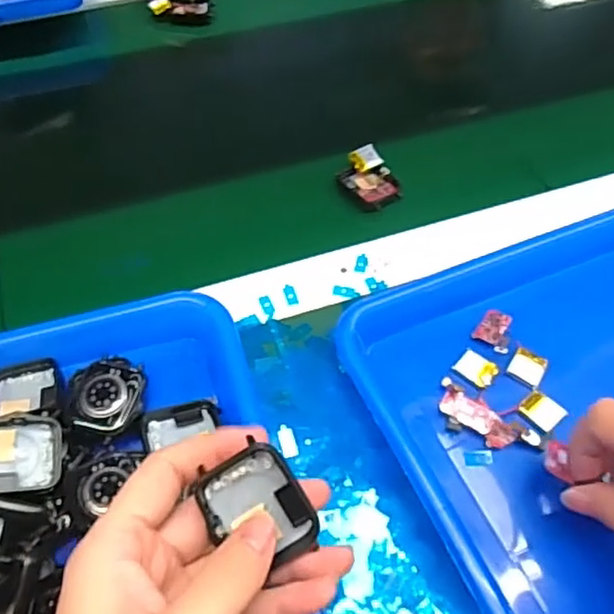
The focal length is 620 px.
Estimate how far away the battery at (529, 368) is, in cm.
37.2
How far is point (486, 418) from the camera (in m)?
0.344
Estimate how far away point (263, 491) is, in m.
0.237
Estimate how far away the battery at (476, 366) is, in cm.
37.0
